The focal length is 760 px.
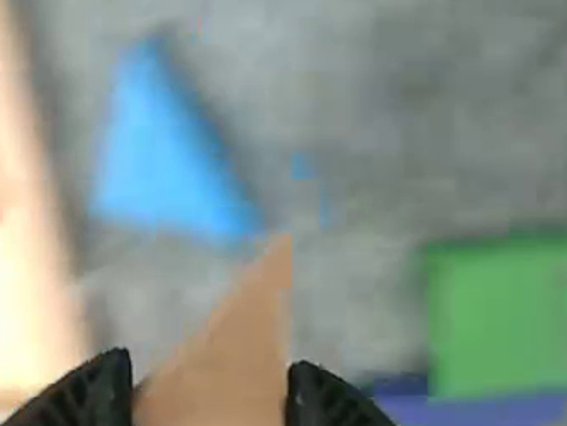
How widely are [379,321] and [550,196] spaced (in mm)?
45

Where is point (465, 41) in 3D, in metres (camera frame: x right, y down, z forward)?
(0.034, -0.032, 0.152)

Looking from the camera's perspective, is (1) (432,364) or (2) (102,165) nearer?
(2) (102,165)

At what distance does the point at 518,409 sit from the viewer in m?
0.180

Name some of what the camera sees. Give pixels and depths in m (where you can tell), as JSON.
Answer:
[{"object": "green square", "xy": [508, 313], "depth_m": 0.166}, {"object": "blue triangle", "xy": [158, 160], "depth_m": 0.149}, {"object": "tray", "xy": [16, 141], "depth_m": 0.148}, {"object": "tan triangle", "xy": [236, 399]}]

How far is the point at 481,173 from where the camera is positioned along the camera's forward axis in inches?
6.40

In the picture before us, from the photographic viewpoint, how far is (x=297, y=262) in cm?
17.0

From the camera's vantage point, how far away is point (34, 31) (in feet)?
0.484

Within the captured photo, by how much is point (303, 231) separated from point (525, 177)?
0.154 ft

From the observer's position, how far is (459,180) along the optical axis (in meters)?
0.163

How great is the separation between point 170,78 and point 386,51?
4.2 centimetres

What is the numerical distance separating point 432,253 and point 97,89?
3.06 inches

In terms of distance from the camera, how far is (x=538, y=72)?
0.154m

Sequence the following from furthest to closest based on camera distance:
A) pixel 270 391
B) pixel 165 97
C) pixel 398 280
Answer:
pixel 398 280 > pixel 165 97 > pixel 270 391

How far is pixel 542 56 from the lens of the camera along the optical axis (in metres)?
0.153

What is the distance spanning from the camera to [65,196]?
162 mm

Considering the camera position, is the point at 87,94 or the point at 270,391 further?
the point at 87,94

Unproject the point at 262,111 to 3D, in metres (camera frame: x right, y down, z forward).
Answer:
(-0.004, -0.020, 0.156)
